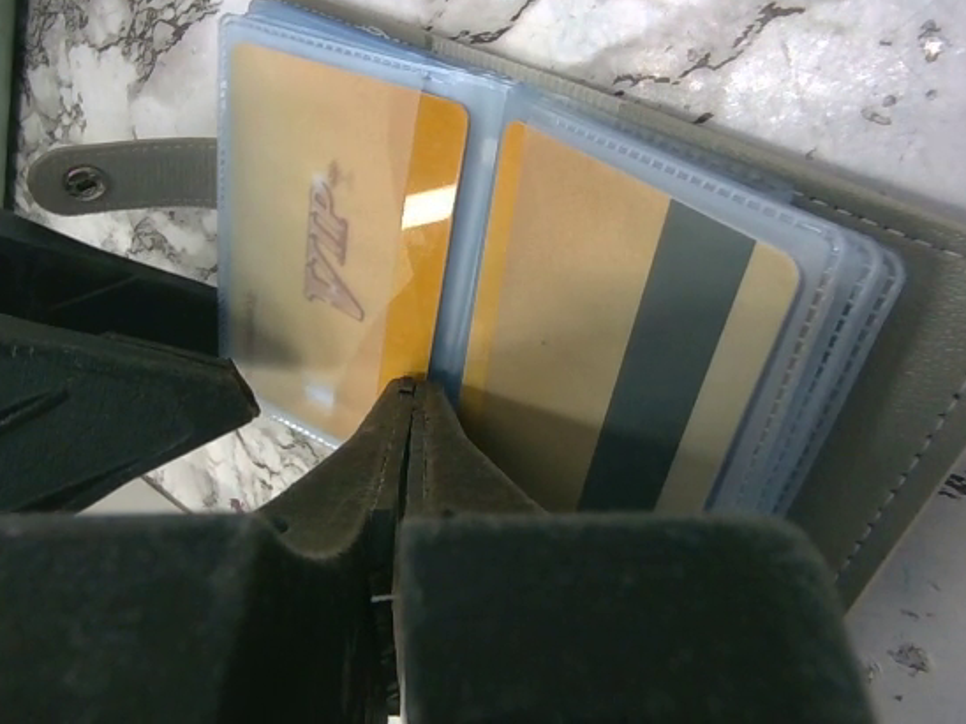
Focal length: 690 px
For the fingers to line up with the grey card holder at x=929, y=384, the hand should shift 66 mm to the right.
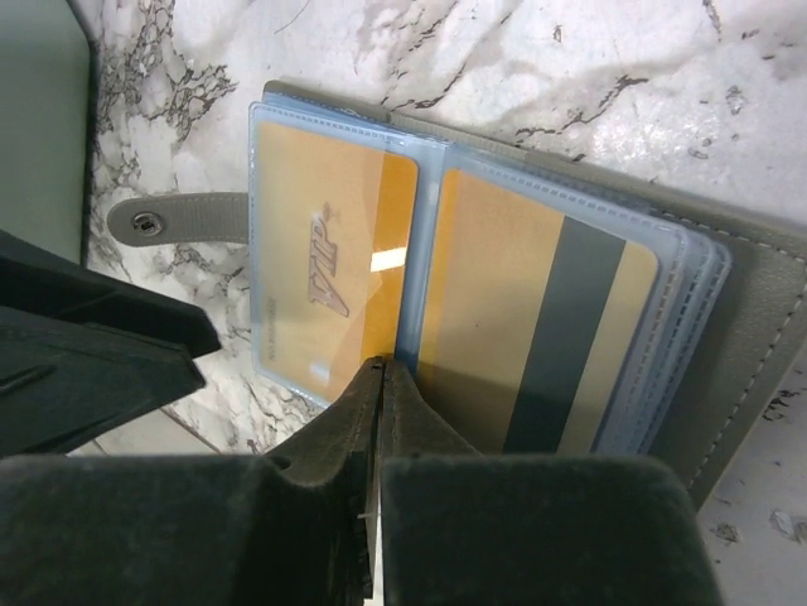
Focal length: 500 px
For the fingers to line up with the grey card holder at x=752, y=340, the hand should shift 66 mm to the right.
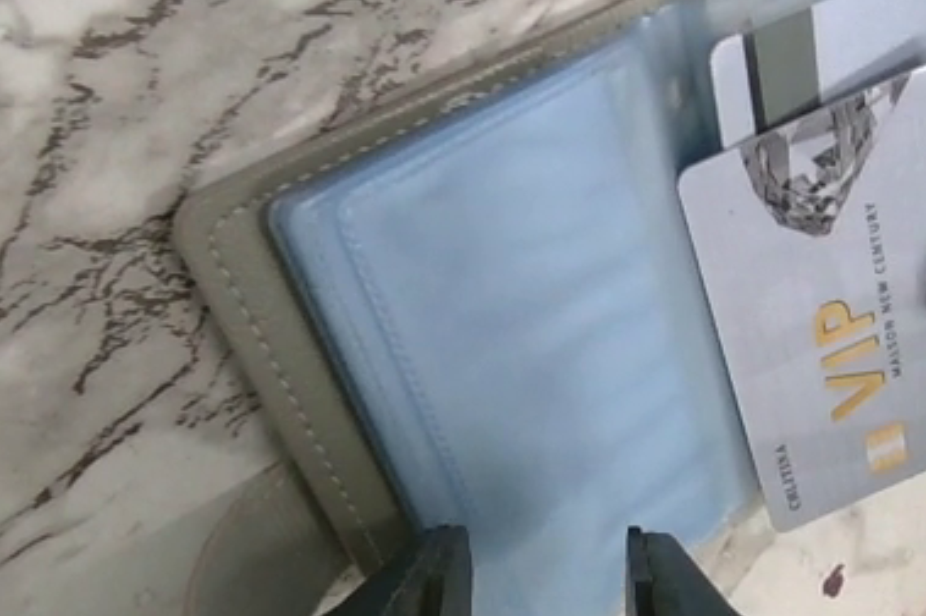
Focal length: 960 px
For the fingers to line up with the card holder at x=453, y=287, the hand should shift 12 mm to the left.
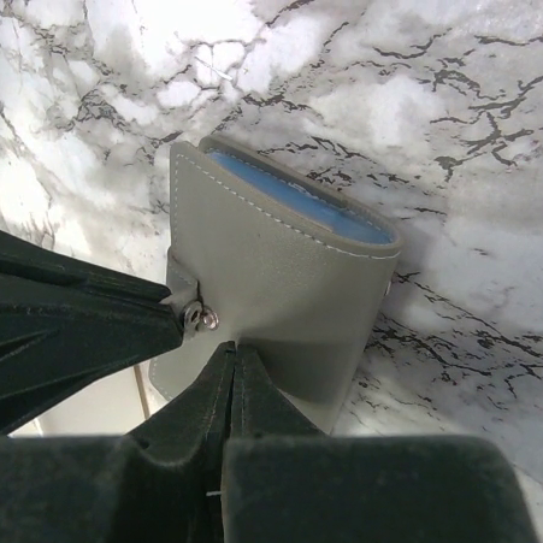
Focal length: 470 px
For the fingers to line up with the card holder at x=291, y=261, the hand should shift 14 mm to the right.
